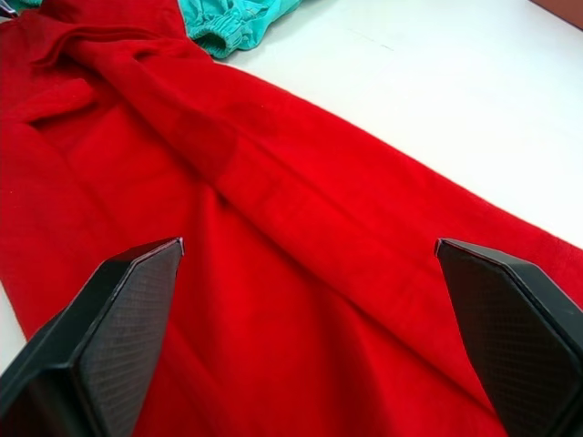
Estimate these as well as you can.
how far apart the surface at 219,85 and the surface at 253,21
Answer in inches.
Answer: 4.5
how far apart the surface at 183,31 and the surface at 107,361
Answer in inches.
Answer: 10.8
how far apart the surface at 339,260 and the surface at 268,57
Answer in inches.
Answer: 8.7
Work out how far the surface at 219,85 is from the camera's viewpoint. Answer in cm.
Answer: 23.1
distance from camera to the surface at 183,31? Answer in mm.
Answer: 273
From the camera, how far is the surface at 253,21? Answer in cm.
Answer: 30.8
